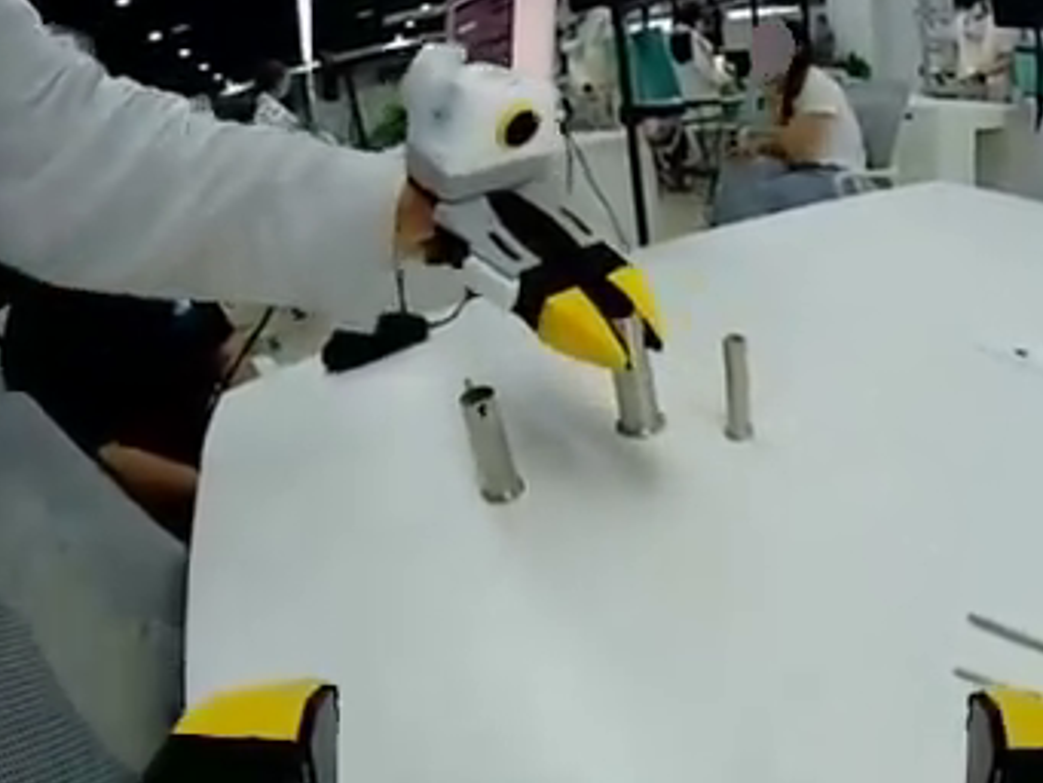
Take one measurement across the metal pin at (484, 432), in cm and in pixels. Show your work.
Actual span: about 6.9 cm
Edge pixels: (468, 383), (506, 499)
Apparent span = sqrt((506 - 468)^2 + (499 - 383)^2) = 122 px
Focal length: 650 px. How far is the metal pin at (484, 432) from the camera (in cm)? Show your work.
Distance from the camera = focal length * actual span / apparent span = 650 * 6.9 / 122 = 36.8 cm
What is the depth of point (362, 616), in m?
0.290
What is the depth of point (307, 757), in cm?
11.1
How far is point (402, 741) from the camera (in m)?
0.224
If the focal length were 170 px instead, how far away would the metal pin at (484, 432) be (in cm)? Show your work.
Distance from the camera = focal length * actual span / apparent span = 170 * 6.9 / 122 = 9.6 cm
